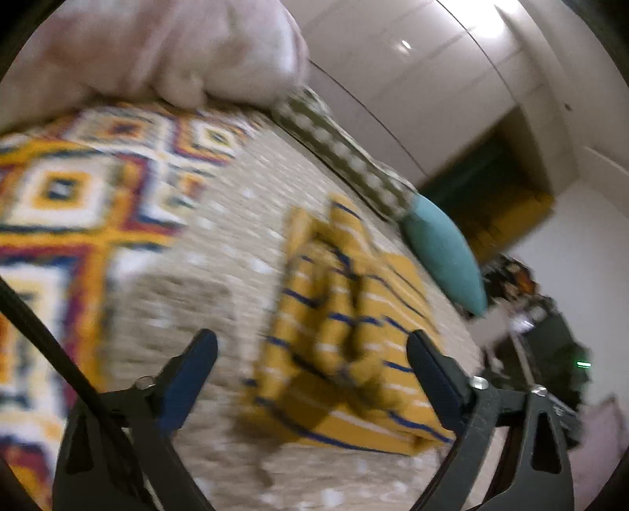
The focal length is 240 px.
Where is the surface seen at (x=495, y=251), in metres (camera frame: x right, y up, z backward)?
(2.112, 0.142, -2.209)

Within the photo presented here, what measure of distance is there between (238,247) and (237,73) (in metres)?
0.288

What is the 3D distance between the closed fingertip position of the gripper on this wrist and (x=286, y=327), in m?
0.030

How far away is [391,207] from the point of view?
1.794ft

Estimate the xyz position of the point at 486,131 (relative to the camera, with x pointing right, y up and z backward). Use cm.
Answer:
(164.5, 125.6, -160.0)

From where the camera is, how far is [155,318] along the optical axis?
113 millimetres

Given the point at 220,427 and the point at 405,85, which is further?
the point at 405,85

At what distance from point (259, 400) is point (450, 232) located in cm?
63.0

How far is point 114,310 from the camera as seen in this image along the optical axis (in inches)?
3.82

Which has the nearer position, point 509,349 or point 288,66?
point 288,66

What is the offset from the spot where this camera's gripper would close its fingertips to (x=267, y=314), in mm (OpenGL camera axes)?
(-34, -3, -48)

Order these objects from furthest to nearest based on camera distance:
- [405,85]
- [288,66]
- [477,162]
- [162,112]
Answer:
[477,162] > [405,85] > [288,66] > [162,112]

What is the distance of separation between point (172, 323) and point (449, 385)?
5.51 inches

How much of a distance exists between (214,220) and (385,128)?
2.097 m

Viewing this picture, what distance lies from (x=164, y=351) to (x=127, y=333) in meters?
0.023

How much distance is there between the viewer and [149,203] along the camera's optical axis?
152 mm

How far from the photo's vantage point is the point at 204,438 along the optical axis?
92 millimetres

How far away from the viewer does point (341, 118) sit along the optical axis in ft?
5.909

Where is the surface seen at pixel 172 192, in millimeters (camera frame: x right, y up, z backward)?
(-119, 60, -174)

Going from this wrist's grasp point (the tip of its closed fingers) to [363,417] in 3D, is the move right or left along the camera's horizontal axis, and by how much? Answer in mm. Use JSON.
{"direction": "right", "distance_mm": 36}

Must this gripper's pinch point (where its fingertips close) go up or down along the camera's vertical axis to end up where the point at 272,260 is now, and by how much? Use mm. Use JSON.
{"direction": "up", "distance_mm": 37}

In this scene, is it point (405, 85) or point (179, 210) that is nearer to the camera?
point (179, 210)

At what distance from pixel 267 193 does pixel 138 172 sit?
0.157 meters

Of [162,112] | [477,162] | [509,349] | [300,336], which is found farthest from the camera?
[477,162]

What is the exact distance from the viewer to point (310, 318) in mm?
166

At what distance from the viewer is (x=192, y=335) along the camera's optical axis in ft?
0.412

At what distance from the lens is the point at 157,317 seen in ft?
0.377
